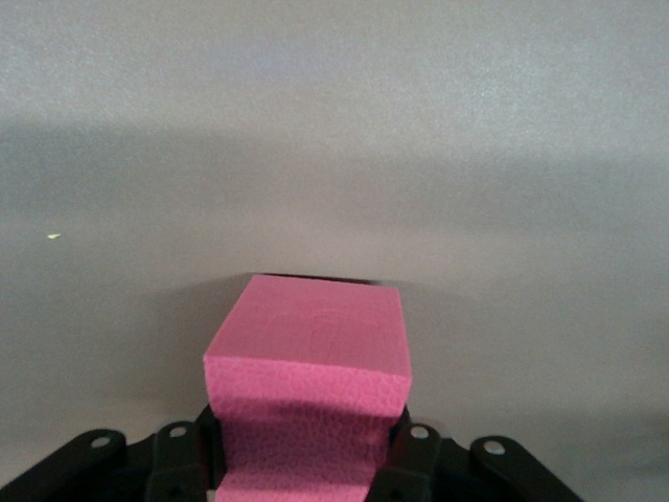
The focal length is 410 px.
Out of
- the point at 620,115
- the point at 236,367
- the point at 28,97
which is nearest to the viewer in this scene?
the point at 236,367

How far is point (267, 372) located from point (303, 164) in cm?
8.4

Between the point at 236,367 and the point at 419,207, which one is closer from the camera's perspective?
the point at 236,367

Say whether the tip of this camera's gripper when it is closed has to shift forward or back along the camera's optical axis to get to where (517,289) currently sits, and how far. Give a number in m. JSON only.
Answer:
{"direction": "forward", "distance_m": 0.022}

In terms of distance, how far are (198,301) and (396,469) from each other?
0.371 ft

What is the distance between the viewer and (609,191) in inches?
6.94

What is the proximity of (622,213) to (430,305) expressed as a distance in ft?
0.31

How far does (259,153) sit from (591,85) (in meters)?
0.14

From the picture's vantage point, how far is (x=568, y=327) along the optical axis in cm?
19.4

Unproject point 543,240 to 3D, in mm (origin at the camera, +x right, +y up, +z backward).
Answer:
(92, 7, -180)

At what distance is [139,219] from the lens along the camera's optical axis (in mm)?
161

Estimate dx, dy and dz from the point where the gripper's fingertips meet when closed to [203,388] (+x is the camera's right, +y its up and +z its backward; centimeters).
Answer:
(-5.2, 0.1, -2.1)

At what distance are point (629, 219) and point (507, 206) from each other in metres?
0.06

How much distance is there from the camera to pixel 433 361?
0.633 ft

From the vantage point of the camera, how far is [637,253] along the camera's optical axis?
0.611 feet

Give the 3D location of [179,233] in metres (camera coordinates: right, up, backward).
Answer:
(-0.065, 0.009, -0.165)

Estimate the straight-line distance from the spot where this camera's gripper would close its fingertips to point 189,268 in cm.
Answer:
7.7

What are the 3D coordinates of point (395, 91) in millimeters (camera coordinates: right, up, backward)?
(22, 64, -157)

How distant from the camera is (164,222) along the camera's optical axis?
0.16 meters

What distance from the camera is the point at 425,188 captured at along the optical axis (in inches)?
6.64

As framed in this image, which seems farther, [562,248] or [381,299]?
[562,248]

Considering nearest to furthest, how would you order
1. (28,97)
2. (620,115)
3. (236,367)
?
(236,367)
(28,97)
(620,115)

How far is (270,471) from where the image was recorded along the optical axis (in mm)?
128

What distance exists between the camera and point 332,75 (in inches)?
6.02

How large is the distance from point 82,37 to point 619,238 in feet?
0.77

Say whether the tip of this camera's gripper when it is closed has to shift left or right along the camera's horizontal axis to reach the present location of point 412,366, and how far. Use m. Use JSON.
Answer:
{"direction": "right", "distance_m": 0.046}

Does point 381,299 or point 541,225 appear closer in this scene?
point 381,299
